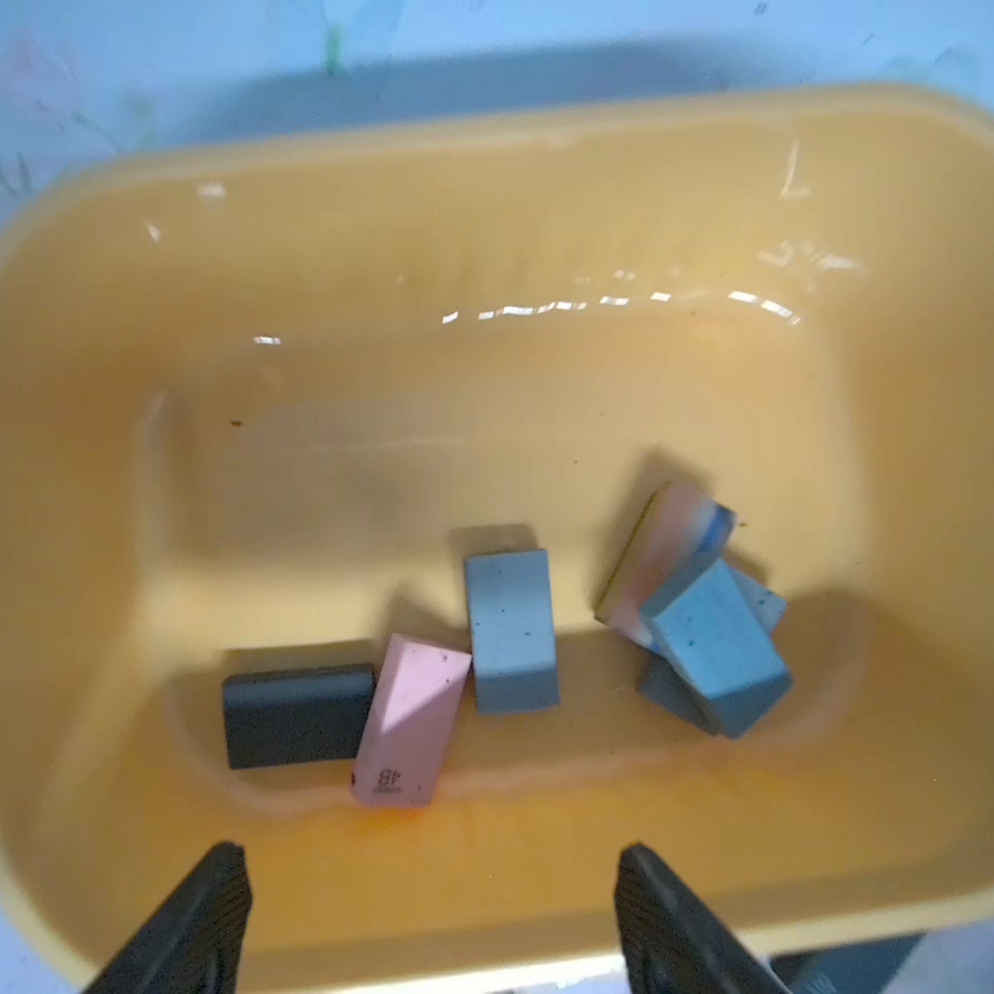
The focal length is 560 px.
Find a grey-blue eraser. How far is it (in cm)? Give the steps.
Position in the image: (509, 577)
Opposite edges: (472, 636), (553, 628)
Size in the image = √((553 - 472)² + (636 - 628)²) = 81 px
Actual size ≈ 2.4 cm
Distance = focal length × actual size / size in the image = 560 × 2.4 / 81 = 16.6 cm
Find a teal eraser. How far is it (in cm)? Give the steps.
Position in the image: (702, 623)
Opposite edges: (674, 571), (758, 720)
Size in the image = √((758 - 674)² + (720 - 571)²) = 171 px
Actual size ≈ 4.5 cm
Distance = focal length × actual size / size in the image = 560 × 4.5 / 171 = 14.7 cm
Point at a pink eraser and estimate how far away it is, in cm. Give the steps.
Position in the image: (415, 692)
Opposite edges: (369, 715), (449, 738)
Size in the image = √((449 - 369)² + (738 - 715)²) = 83 px
Actual size ≈ 2.4 cm
Distance = focal length × actual size / size in the image = 560 × 2.4 / 83 = 16.2 cm
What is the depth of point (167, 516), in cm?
16.6
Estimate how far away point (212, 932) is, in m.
0.073
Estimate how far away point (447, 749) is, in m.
0.168
